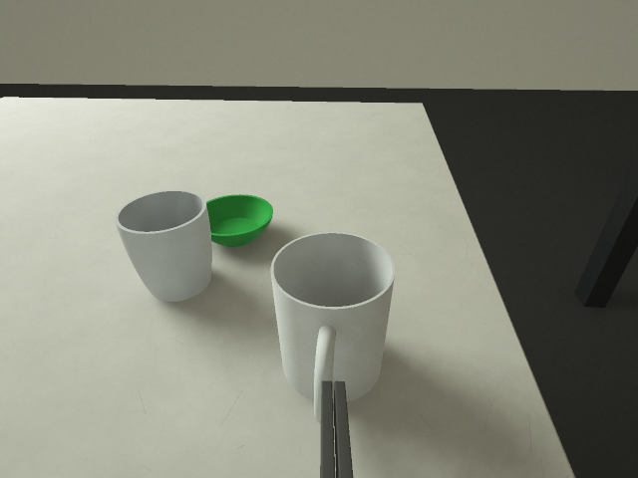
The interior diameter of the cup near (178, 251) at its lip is 6.9 centimetres.
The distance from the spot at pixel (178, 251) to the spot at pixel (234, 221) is 14.1 centimetres.
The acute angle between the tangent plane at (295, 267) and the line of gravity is 1 deg.
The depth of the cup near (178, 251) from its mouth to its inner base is 7.8 centimetres.
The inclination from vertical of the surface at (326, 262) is 1 deg.
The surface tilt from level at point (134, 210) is 89 deg.
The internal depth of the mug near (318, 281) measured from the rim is 9.0 centimetres.
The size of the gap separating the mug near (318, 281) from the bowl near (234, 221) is 12.2 centimetres.
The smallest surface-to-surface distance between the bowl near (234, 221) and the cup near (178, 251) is 1.1 centimetres.
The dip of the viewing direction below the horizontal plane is 34 deg.
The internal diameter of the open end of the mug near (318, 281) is 7.6 centimetres.
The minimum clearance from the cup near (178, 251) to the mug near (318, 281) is 9.6 centimetres.
